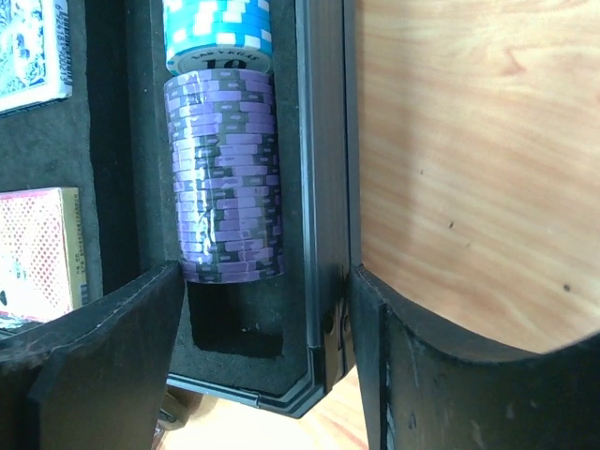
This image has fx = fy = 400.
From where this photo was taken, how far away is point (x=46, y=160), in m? 0.19 m
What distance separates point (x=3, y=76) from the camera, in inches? 7 in
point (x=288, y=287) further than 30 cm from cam no
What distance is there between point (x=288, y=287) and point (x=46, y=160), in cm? 14 cm
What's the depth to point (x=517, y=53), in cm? 14 cm
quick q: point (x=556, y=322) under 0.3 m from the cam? yes
